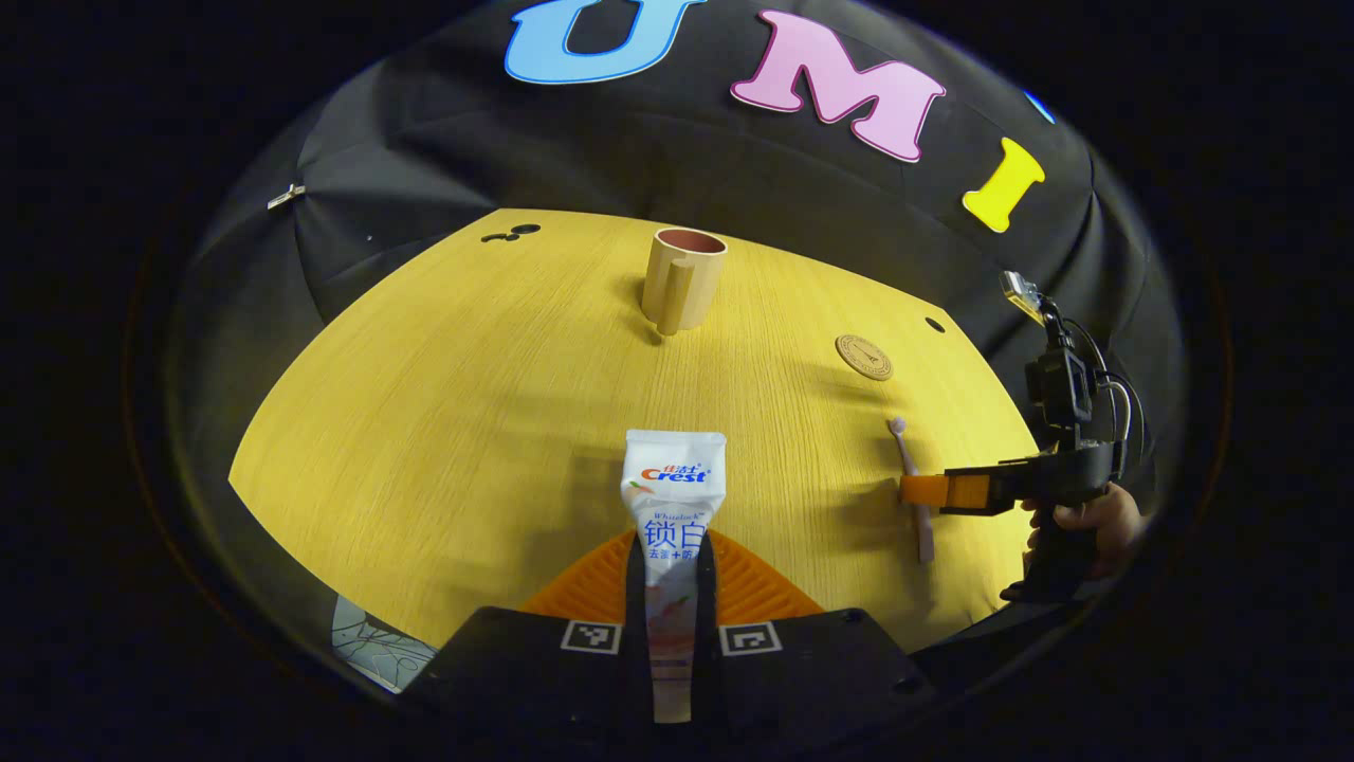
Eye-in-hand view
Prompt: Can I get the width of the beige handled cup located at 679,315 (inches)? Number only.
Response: 2.8

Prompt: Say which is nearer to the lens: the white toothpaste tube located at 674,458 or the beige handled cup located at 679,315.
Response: white toothpaste tube

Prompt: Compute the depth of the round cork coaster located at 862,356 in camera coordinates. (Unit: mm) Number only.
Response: 394

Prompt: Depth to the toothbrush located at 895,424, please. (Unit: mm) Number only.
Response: 309

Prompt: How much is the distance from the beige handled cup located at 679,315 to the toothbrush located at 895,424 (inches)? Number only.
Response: 10.4

